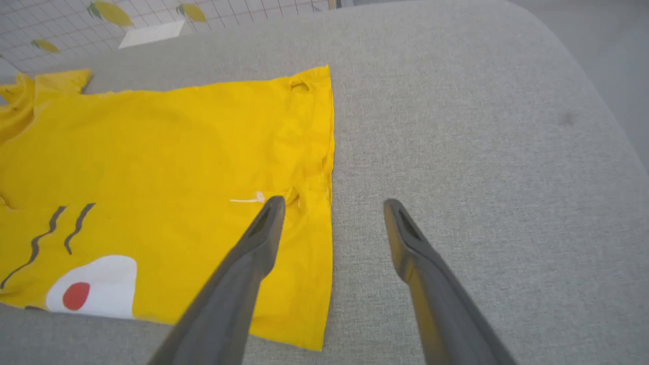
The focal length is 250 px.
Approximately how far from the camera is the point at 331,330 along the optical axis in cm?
16.5

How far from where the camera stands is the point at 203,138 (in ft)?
0.780

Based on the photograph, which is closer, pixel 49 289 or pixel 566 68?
pixel 49 289

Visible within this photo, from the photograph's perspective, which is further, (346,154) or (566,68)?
(566,68)

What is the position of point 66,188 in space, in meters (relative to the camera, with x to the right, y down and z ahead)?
(-0.250, 0.007, 0.232)

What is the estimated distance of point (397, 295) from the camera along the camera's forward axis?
0.558 ft

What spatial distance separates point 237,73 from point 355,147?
169 millimetres

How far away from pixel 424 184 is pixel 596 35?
3.333 feet

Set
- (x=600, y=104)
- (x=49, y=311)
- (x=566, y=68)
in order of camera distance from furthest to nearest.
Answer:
(x=566, y=68) → (x=600, y=104) → (x=49, y=311)

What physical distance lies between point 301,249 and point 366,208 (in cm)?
5.8

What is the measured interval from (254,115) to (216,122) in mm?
38

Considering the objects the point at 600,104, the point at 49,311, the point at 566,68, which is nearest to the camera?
the point at 49,311

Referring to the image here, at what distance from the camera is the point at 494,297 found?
165 mm

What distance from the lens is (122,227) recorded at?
208 millimetres

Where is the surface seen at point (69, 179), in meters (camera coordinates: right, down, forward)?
(-0.252, -0.002, 0.237)

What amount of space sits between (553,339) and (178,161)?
0.315 metres

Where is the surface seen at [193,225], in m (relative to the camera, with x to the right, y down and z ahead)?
(-0.106, 0.036, 0.201)

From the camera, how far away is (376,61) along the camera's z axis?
10.49 inches

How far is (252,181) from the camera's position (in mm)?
211

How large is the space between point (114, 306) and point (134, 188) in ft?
0.324

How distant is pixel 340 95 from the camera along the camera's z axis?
9.76 inches

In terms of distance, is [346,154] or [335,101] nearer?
[346,154]

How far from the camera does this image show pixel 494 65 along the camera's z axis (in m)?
0.253
